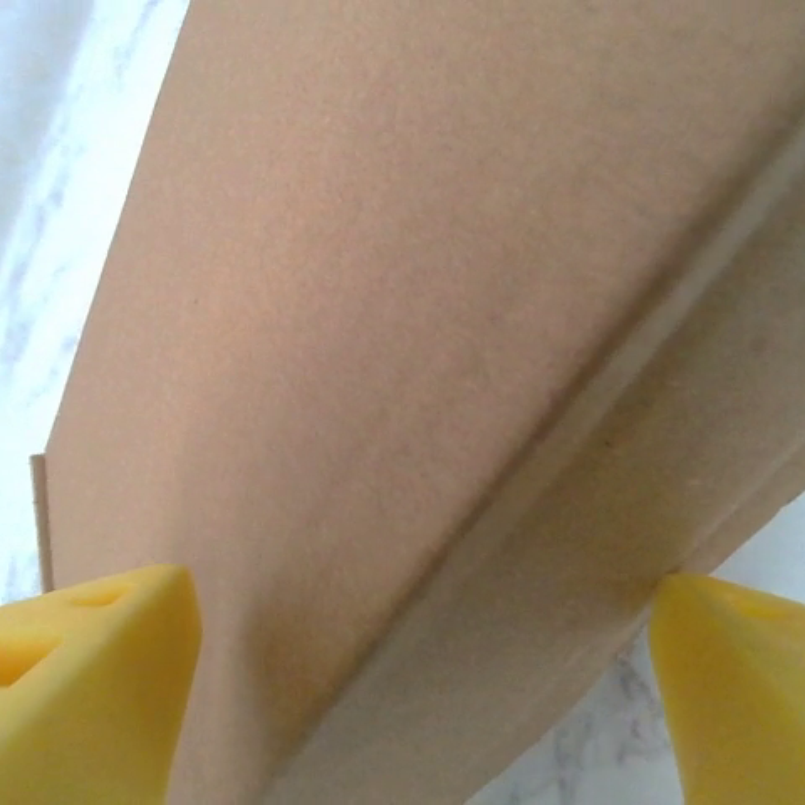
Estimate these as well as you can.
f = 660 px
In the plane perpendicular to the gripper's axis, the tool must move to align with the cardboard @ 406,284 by 0cm left and 5cm up.
